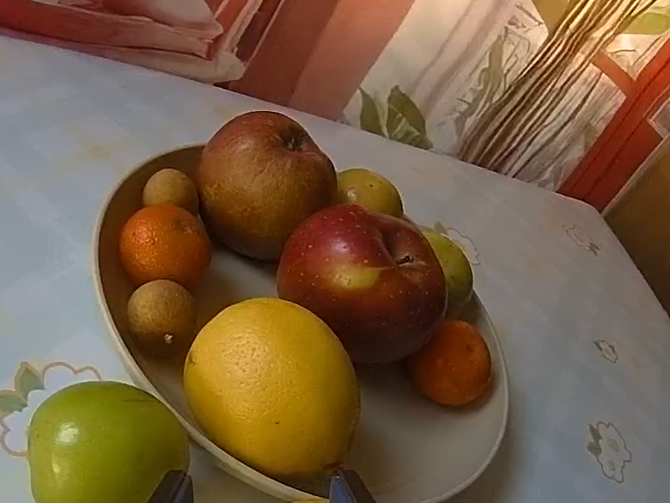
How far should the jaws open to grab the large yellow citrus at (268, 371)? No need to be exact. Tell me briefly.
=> Around 59 millimetres across.
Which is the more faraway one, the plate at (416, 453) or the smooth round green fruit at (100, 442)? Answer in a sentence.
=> The farther one is the plate.
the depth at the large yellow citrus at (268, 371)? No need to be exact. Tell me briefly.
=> 196 millimetres or so.
